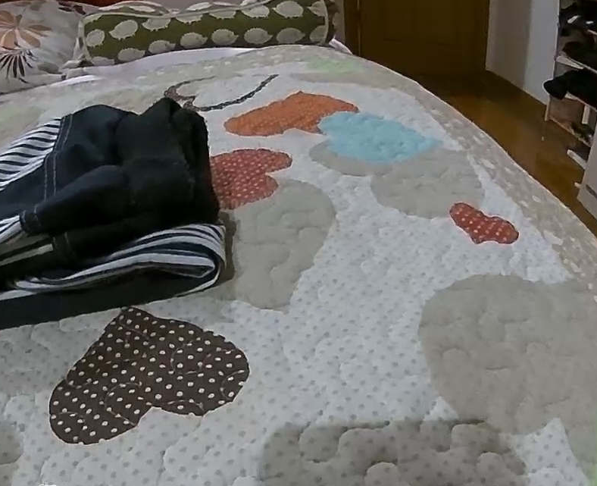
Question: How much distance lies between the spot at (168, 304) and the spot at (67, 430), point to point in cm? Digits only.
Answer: 7.6

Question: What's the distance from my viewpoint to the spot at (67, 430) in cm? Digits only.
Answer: 14.3

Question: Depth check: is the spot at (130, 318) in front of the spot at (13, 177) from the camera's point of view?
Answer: yes

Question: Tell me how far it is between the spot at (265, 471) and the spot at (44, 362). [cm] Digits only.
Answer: 10.8

